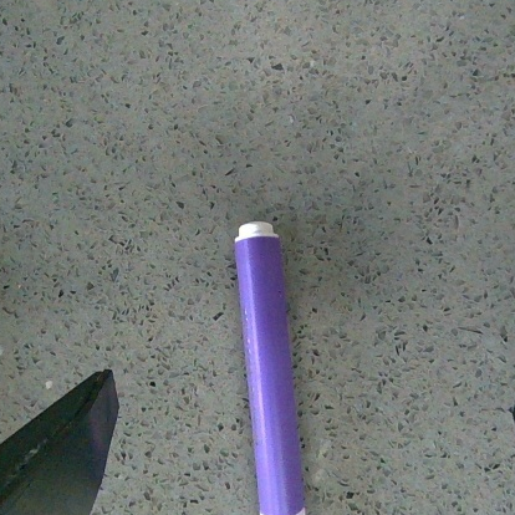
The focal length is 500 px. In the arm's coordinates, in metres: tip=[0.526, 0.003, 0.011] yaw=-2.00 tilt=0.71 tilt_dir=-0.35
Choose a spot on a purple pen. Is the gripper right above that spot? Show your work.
Purple pen: pixel (270, 385)
Spot straight below the gripper: (302, 386)
Offset right in the picture: about -0.011 m
Offset up in the picture: about 0.000 m
Picture right, in the arm's axes = (cos(yaw), sin(yaw)) = (cos(-2.00), sin(-2.00)) = (-0.416, -0.909)
Picture up, in the arm's axes = (-sin(yaw), cos(yaw)) = (0.909, -0.416)
Move = offset right * picture right + offset up * picture up = -0.011 * (-0.416, -0.909) + 0.000 * (0.909, -0.416) = (0.005, 0.010) m
Target = tip + move = (0.526, 0.003) + (0.005, 0.010) = (0.531, 0.013) m
Length of the move = sqrt(0.005^2 + 0.010^2) = 0.011 m
Lined up (within 0.02 m)? 0.011 < 0.02, so yes
